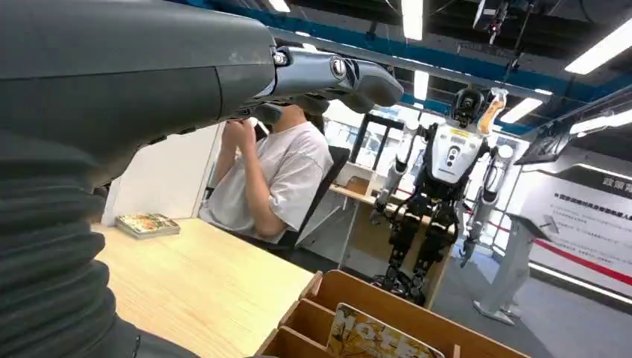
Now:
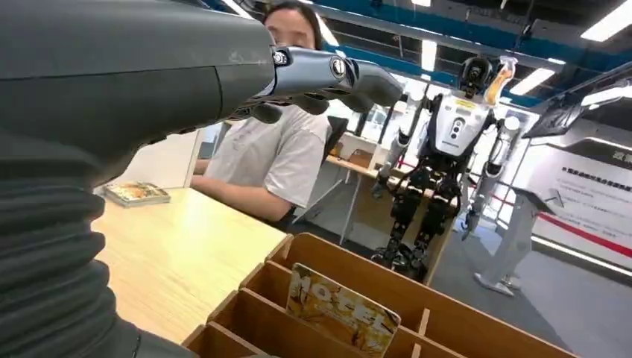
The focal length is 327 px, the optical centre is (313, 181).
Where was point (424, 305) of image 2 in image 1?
[454, 341]
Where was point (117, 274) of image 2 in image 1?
[134, 309]
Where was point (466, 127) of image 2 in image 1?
[461, 155]
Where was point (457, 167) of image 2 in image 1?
[454, 194]
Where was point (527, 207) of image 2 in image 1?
[523, 234]
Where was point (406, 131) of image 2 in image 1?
[403, 159]
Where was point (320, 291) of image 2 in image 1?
[364, 330]
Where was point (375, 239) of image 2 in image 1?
[373, 267]
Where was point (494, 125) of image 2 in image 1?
[488, 153]
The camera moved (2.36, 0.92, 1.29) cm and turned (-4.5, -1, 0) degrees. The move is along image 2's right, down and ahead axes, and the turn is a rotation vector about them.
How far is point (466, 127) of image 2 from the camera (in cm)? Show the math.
Same point in image 1: (461, 155)
Lens distortion: small
With the camera's turn undone = (461, 155) rotated by (4.5, 1, 0) degrees = (469, 129)
Disparity in x = 469 - 466 = 3 px, too small to triangulate
Estimated depth ≈ 178.5 cm
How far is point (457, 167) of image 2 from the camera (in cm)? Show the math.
Same point in image 1: (454, 194)
Lens distortion: small
With the camera's turn undone = (454, 194) rotated by (4.5, 1, 0) degrees = (461, 168)
Disparity in x = 461 - 457 = 4 px, too small to triangulate
Estimated depth ≈ 192.1 cm
